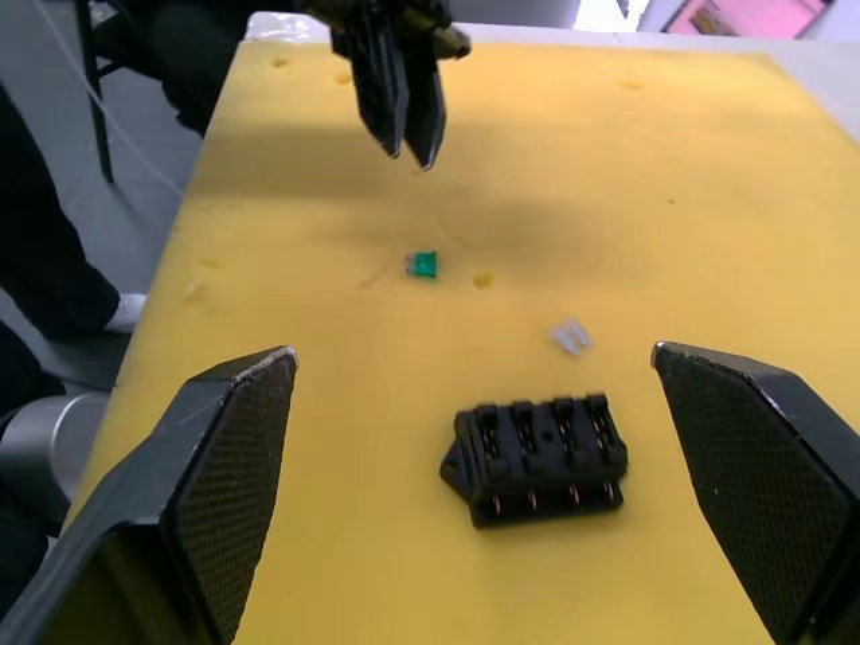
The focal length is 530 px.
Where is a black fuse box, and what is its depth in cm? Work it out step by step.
Pixel: (524, 460)
Opposite edges: (441, 472), (626, 446)
Span in the image = sqrt((626 - 441)**2 + (472 - 446)**2) = 187 px
Actual span ~ 7.8 cm
Depth = focal length * actual span / span in the image = 530 * 7.8 / 187 = 22.1 cm
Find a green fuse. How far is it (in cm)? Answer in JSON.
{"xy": [419, 262], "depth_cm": 30.5}
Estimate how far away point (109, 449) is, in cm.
22.7
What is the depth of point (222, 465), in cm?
6.7
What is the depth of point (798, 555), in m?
0.065
